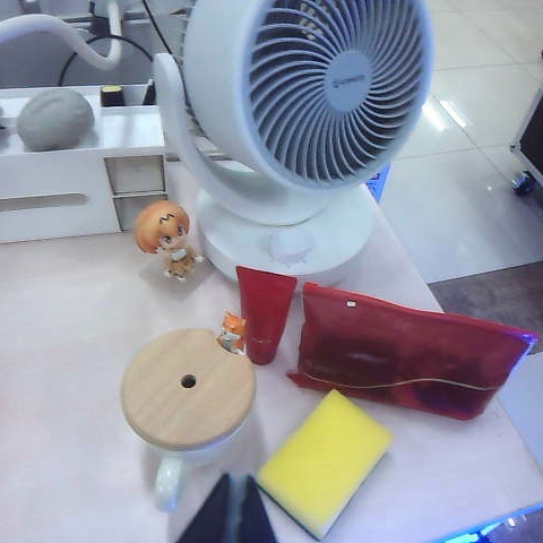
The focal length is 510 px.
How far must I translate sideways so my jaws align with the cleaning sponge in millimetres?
29 to the right
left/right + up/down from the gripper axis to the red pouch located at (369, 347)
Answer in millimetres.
81 to the right; 207 down
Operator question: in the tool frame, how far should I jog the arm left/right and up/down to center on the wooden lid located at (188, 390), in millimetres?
70 to the left; 195 down
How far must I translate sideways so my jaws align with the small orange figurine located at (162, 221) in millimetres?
117 to the left
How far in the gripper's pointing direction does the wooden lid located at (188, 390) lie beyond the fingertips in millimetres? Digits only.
241
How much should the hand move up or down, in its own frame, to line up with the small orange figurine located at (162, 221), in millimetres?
120 down
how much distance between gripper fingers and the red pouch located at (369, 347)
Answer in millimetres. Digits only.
383
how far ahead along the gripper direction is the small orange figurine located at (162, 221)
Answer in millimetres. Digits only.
398
